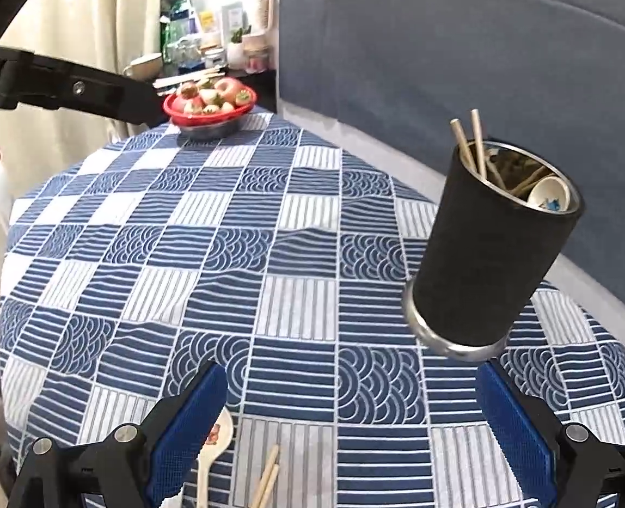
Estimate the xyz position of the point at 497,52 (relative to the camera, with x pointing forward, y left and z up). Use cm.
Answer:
(31.4, -22.2, 25.8)

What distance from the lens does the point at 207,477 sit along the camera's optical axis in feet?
0.62

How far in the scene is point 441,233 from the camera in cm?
23.8

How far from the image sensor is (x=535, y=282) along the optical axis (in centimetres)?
20.9

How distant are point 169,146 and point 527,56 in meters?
0.61

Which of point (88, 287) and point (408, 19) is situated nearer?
point (88, 287)

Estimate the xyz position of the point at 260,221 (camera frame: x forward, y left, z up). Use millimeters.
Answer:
(406, 64, 39)

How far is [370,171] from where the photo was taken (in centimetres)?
49.7

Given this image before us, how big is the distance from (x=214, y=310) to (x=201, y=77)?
69.8 centimetres

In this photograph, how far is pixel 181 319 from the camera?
0.983 feet

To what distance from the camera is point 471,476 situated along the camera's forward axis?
0.619 ft

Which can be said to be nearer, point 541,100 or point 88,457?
point 88,457

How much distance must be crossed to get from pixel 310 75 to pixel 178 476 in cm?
72.5

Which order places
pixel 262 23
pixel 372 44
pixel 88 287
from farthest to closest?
1. pixel 262 23
2. pixel 372 44
3. pixel 88 287

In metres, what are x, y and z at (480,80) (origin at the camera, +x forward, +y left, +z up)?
(0.356, -0.213, 0.233)

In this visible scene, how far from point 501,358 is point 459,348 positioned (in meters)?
0.05

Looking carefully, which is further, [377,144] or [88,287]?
[377,144]

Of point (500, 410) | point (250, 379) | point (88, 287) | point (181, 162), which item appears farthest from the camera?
point (181, 162)

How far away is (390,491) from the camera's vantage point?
18.8cm

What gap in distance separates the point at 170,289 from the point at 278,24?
662mm

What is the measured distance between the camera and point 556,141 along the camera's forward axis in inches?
11.96

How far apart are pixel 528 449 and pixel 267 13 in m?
0.87

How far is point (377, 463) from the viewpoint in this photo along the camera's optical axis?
0.674ft
